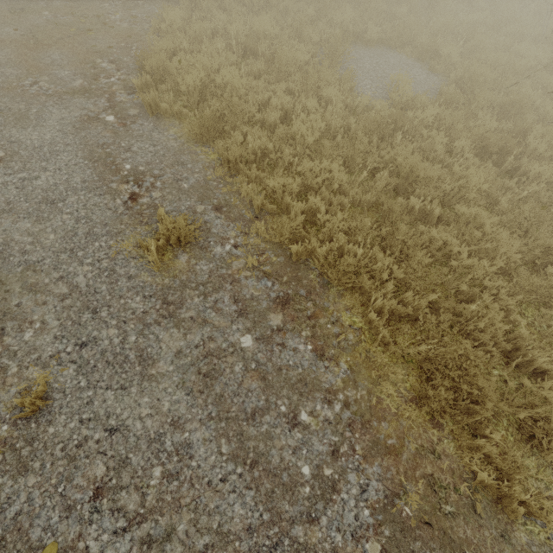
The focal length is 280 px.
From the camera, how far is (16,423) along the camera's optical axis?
2.67 meters

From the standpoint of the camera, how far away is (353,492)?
2688mm

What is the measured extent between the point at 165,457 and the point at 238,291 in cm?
192

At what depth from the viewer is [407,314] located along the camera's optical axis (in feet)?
12.0

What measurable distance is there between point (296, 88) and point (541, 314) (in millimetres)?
5762

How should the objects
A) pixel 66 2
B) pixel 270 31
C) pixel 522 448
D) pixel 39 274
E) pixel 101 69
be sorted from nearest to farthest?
pixel 522 448, pixel 39 274, pixel 101 69, pixel 270 31, pixel 66 2

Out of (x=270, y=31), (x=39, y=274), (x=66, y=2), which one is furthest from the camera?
(x=66, y=2)

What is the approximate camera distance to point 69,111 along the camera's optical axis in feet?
16.9

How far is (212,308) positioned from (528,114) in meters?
8.17

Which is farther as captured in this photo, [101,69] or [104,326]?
[101,69]

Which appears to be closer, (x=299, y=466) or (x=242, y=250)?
(x=299, y=466)

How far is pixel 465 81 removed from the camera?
6.80 m

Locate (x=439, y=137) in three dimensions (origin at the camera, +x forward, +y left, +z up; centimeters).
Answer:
(519, -306, 260)

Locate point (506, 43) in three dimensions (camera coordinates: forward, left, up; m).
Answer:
(8.56, -7.13, 7.21)

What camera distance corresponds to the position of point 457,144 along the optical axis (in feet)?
17.3

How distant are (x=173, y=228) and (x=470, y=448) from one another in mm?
4407

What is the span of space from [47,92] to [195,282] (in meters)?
5.28

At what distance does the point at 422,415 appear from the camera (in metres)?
3.12

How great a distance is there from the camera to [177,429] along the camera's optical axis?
279 centimetres

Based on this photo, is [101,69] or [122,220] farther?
[101,69]

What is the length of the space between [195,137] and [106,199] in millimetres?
1879

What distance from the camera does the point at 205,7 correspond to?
7473 millimetres

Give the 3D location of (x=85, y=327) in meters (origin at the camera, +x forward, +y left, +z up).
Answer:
(3.19, 2.21, -0.59)
